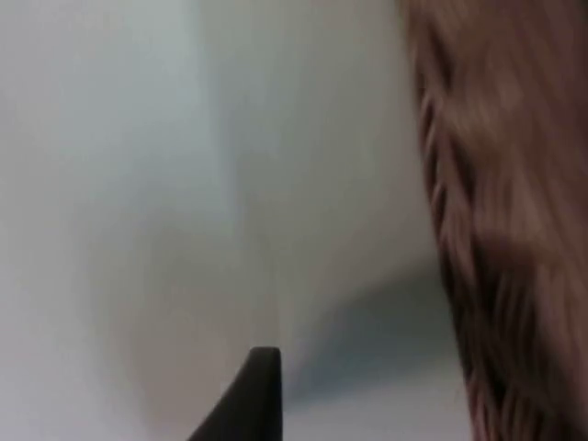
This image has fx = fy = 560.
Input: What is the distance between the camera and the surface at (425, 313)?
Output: ~13.5 centimeters
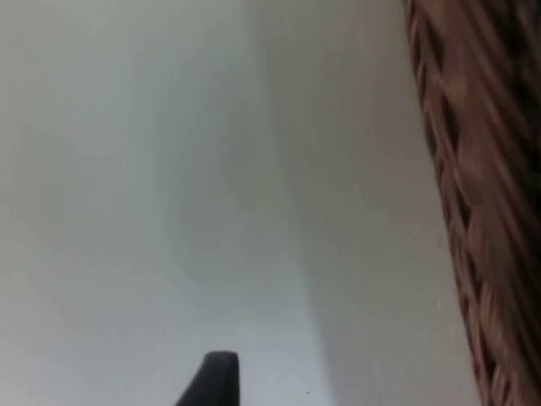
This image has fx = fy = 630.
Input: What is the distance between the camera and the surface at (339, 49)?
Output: ~19.2 centimeters
